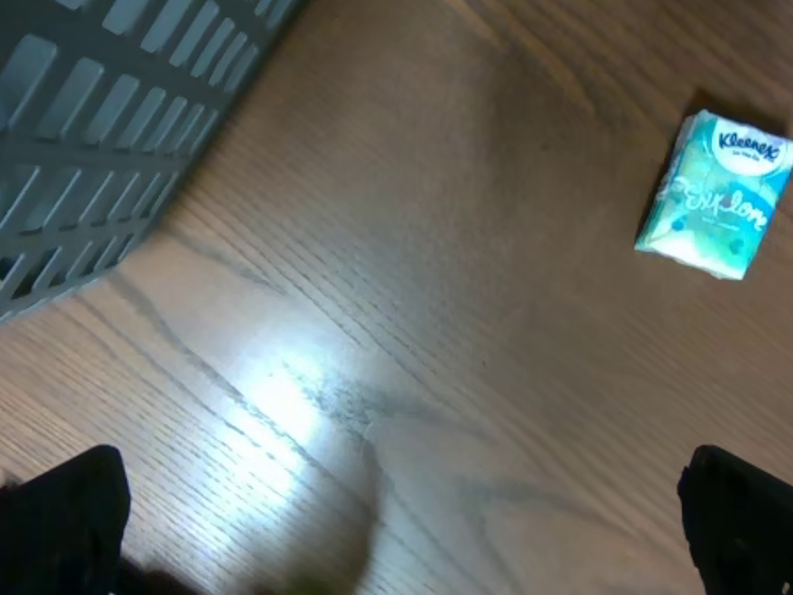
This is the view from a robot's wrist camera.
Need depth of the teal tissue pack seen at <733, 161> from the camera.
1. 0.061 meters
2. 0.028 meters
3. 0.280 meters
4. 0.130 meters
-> 3
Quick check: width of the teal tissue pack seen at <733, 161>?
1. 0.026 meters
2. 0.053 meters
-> 2
